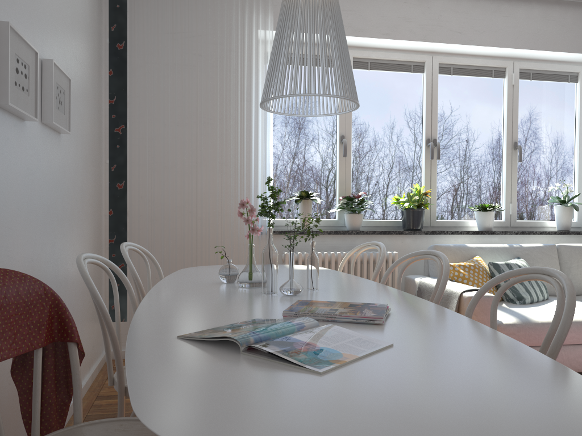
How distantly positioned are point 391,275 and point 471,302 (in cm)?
231

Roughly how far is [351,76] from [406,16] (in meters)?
2.95

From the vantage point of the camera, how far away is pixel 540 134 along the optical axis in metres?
4.52

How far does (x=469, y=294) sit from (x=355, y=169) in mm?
1611

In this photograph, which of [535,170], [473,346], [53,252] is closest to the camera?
[473,346]

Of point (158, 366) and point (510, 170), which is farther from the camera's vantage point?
point (510, 170)

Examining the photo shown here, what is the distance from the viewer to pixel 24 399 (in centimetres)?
129

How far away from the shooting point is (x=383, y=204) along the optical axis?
4264mm

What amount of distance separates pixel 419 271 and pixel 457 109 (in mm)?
1465

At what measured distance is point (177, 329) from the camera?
1.22m

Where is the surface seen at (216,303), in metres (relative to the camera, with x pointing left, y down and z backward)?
(0.23, 0.24, -1.59)

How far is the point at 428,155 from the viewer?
4285 mm

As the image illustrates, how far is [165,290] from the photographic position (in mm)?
1839

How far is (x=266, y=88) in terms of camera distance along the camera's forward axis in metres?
1.42

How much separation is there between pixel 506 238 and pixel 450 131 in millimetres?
1026

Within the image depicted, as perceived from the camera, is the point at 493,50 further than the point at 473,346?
Yes

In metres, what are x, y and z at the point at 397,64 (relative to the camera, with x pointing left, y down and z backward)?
(-0.90, -1.37, -4.25)

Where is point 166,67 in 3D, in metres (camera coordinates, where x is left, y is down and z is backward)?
(0.88, -1.13, -3.58)

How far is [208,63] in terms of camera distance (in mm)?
3662

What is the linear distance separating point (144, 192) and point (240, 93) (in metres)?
1.00

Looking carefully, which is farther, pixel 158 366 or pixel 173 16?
pixel 173 16

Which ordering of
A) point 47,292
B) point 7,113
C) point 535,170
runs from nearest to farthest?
point 47,292, point 7,113, point 535,170

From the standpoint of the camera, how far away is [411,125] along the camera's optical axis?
4.29 metres
